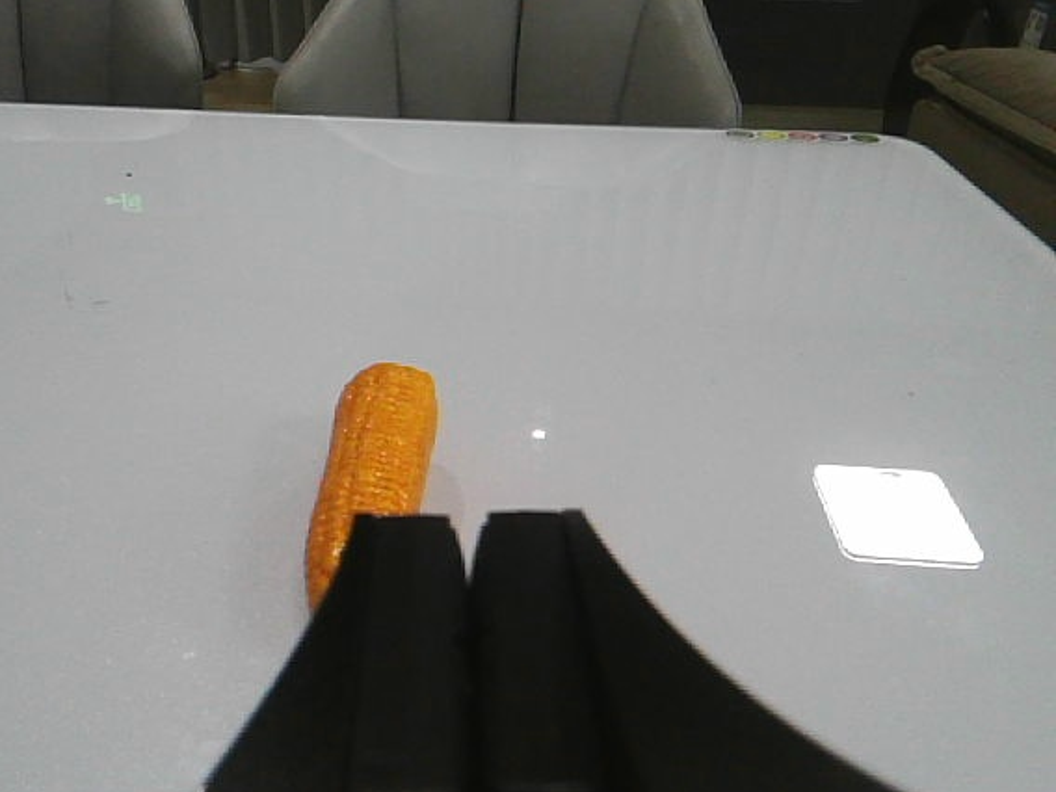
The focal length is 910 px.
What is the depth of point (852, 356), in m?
0.50
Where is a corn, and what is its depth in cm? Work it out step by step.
Pixel: (374, 458)
Endpoints: (321, 478), (423, 501)
Size in pixels = √((423 − 321)² + (501 − 478)²) = 105 px
Actual size ≈ 3.9 cm
Distance = focal length × actual size ÷ size in pixels = 910 × 3.9 ÷ 105 = 33.8 cm
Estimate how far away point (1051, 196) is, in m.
1.23
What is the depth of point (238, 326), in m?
0.51
